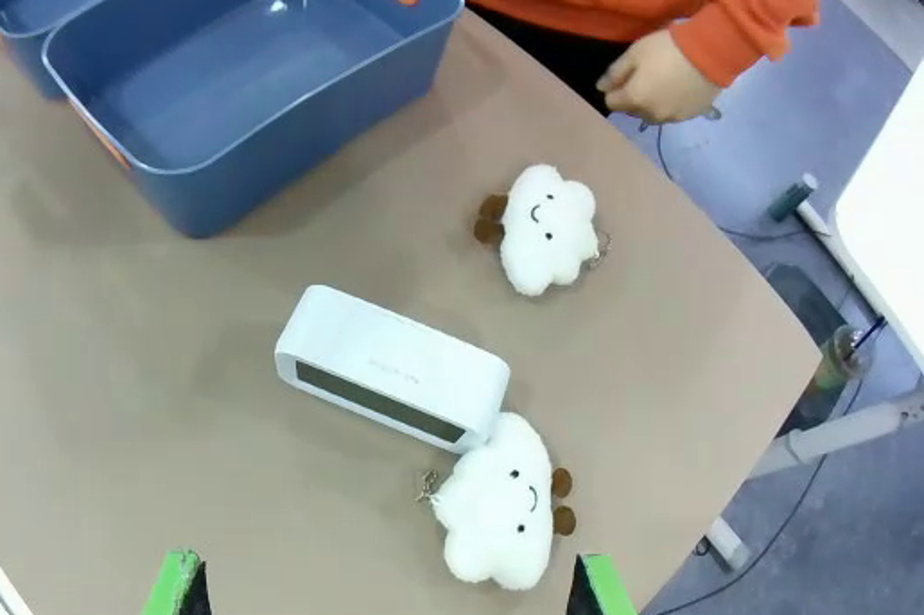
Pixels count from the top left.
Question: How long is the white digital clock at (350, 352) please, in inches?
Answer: 5.2 inches

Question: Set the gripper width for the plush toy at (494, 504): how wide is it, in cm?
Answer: 9.1 centimetres

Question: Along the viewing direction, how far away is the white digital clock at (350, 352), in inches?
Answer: 14.6 inches

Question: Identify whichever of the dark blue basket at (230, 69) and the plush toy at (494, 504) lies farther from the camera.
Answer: the dark blue basket

